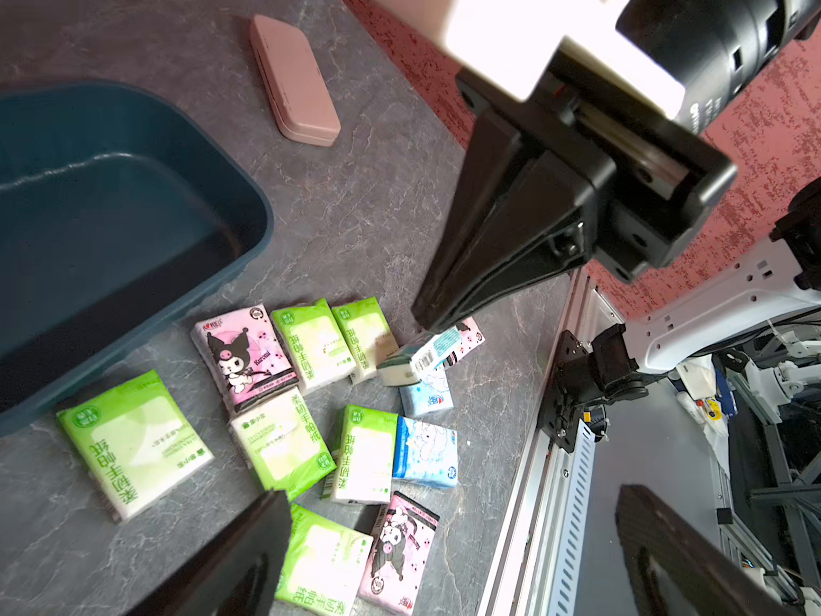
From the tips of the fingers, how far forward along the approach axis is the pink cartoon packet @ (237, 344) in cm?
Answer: about 17.9 cm
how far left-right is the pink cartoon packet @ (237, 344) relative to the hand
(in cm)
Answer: left 17.3 cm
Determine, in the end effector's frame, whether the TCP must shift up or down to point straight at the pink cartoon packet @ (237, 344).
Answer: down
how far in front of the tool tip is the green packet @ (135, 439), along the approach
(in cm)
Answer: about 10.4 cm
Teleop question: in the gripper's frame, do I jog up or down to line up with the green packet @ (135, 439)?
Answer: down
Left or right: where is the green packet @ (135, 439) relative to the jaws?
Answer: left
